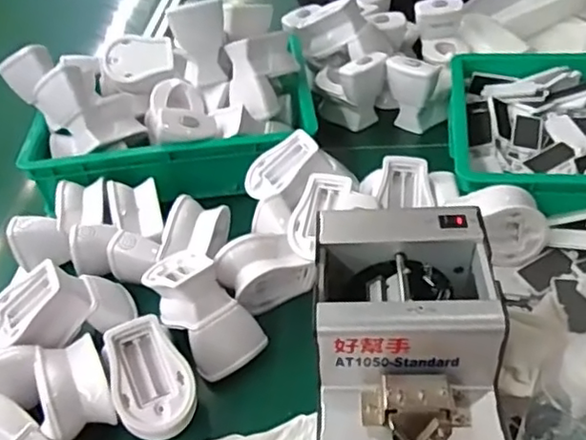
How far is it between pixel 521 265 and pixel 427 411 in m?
0.234

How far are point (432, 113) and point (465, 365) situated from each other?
0.446 m

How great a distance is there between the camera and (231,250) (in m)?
0.588

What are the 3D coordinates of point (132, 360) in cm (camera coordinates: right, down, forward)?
(-12.8, 11.2, 48.5)

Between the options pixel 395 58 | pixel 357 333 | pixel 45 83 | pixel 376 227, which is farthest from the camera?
pixel 395 58

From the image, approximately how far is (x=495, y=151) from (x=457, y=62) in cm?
14.1

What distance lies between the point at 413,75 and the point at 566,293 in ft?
1.105

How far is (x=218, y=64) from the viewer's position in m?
0.749

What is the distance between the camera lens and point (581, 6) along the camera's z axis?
3.006 ft

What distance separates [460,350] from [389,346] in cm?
4.8

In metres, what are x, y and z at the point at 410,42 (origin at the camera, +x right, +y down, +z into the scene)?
(0.172, -0.258, 0.907)

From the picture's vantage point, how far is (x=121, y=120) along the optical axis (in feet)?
2.364

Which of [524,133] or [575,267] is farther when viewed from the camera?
[524,133]

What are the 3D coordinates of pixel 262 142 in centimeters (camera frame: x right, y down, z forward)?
(-3.4, -8.7, 69.5)

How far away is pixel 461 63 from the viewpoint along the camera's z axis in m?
0.770

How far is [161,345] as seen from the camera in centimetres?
49.2

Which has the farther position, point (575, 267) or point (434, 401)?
point (575, 267)

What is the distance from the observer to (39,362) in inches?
19.74

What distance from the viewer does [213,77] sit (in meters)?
0.752

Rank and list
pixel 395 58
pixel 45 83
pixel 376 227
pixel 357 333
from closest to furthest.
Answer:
pixel 357 333
pixel 376 227
pixel 45 83
pixel 395 58

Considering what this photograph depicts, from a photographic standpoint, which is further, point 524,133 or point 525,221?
point 524,133

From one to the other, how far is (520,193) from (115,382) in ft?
1.349

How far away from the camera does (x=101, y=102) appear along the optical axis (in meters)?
0.711
